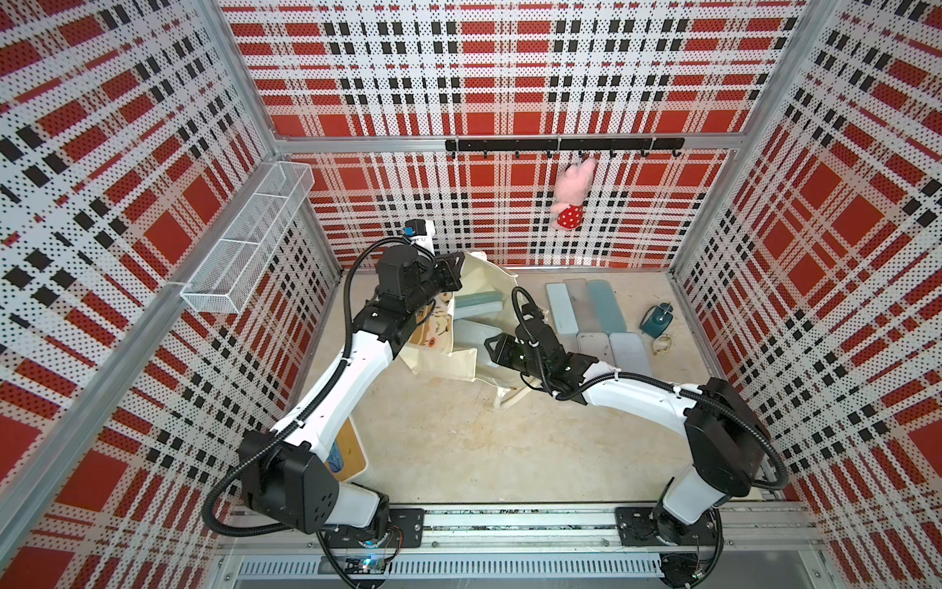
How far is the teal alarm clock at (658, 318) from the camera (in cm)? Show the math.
Real span ~ 10.5 cm
Opposite edges: (645, 332), (672, 305)
Apparent span = sqrt((672 - 645)**2 + (332 - 305)**2) = 38 px
Focal length ~ 360 px
Depth = focal length * real span / apparent span = 360 * 10.5 / 38 = 99.5 cm
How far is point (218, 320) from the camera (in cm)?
74.4
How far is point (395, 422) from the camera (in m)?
0.911
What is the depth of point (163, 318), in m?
0.582
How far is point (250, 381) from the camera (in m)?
0.840
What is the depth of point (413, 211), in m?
1.108
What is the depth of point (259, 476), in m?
0.413
